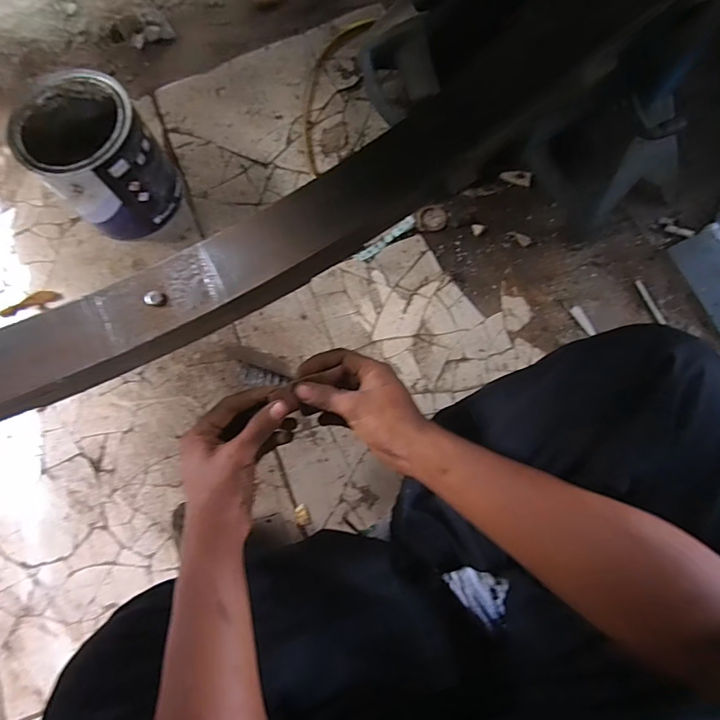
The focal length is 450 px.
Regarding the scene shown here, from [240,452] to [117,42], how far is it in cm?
74.4

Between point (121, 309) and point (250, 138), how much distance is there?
1.409 feet

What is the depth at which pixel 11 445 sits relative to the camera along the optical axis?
1.995 ft

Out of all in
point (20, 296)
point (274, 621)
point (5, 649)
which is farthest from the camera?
point (20, 296)

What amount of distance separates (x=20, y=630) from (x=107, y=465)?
20.8 centimetres

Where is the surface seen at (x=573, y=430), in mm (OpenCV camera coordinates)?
(180, 60, 381)

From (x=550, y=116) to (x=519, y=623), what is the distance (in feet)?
1.975

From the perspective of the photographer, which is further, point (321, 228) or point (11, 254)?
point (11, 254)

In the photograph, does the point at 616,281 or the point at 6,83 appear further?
the point at 6,83

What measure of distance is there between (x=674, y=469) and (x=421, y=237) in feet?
1.424

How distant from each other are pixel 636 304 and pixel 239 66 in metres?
0.687

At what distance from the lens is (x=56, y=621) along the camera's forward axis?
1.793 feet

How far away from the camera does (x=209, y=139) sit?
0.691 metres

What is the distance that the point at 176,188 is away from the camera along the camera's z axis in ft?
2.203

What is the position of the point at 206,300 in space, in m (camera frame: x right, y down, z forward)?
(-0.128, -0.050, 0.378)

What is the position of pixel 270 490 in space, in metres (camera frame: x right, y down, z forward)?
(-0.114, 0.165, 0.574)

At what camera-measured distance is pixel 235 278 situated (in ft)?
1.240

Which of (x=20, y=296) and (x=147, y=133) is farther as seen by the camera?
(x=20, y=296)

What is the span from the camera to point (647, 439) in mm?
347

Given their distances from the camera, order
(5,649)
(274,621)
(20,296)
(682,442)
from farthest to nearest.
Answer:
(20,296)
(5,649)
(274,621)
(682,442)

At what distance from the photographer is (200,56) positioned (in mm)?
713

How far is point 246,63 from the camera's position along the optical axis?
70.7cm

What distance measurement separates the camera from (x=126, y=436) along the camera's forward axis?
60.1cm
